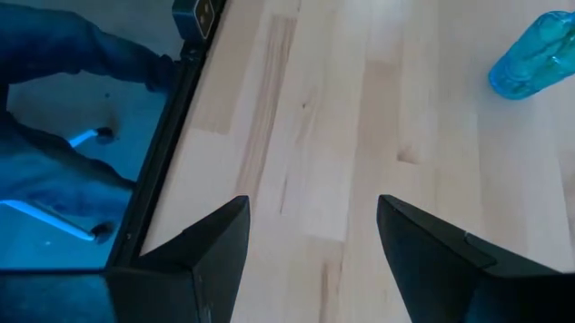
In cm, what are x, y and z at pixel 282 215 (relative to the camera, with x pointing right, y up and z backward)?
(-0.5, -5.4, -29.8)

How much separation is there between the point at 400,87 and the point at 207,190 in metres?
0.257

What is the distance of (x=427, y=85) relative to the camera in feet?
1.192

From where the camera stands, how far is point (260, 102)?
0.341 metres

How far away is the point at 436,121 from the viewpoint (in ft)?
1.139

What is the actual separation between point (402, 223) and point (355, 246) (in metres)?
0.216

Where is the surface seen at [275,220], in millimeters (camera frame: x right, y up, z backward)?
(-12, -58, -296)

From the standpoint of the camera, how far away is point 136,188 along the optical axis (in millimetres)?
295

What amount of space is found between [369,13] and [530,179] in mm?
283

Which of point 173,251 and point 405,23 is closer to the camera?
point 173,251

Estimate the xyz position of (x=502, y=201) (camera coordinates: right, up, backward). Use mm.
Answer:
(233, -44, -317)

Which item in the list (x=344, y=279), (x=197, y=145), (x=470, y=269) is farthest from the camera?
(x=197, y=145)

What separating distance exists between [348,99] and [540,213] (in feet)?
0.793

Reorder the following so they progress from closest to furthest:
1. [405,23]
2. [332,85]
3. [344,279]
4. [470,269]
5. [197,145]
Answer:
[470,269], [344,279], [197,145], [332,85], [405,23]

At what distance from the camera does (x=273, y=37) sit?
0.375 m

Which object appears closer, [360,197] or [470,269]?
[470,269]

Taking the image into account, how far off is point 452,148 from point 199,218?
0.946 ft

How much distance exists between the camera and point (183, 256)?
0.063 m

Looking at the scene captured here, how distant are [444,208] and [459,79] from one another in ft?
0.562

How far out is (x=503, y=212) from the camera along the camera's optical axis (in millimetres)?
314

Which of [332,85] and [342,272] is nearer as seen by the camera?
[342,272]

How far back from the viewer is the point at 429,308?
0.077 m

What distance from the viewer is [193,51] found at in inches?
13.84
